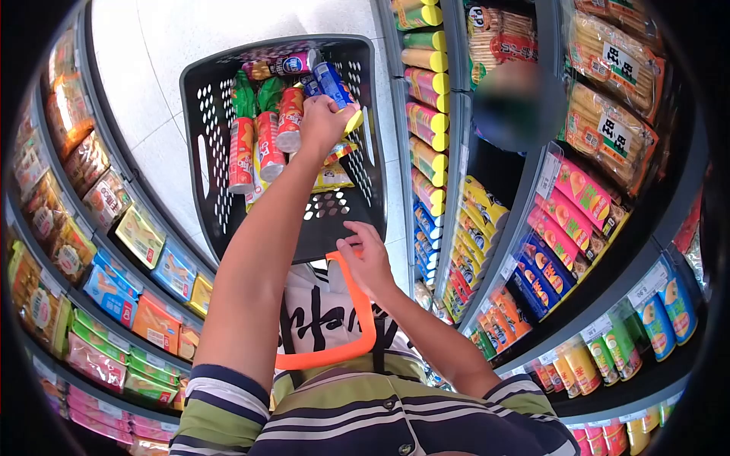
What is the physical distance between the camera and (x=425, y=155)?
829 millimetres

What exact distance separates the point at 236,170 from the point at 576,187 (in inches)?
29.64

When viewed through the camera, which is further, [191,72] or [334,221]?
[334,221]

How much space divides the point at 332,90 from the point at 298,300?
0.510m

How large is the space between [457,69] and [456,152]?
26.5 centimetres

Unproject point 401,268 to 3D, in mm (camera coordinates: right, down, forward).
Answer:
(291, 305, 1821)

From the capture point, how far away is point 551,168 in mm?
336

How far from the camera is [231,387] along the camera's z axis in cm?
13.6

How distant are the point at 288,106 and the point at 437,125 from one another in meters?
0.468

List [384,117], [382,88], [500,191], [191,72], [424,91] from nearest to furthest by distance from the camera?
1. [191,72]
2. [424,91]
3. [382,88]
4. [384,117]
5. [500,191]

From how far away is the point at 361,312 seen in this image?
44.0cm

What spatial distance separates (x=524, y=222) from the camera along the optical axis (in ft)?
1.573

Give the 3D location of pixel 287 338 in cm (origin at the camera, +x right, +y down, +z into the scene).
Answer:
(-18.0, 25.6, 48.7)

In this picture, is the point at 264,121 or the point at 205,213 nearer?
the point at 205,213

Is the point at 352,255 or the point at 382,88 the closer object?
the point at 352,255

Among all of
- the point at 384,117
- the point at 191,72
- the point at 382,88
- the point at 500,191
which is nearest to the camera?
the point at 191,72

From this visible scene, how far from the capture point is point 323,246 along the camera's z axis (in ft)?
1.742

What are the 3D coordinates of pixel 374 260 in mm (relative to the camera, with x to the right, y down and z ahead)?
(18, 54, 398)

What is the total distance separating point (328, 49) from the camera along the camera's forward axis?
2.013 feet

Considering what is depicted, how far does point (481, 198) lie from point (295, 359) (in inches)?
26.36

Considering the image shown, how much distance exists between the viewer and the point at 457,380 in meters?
0.335

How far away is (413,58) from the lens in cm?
62.0

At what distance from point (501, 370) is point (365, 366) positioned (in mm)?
613
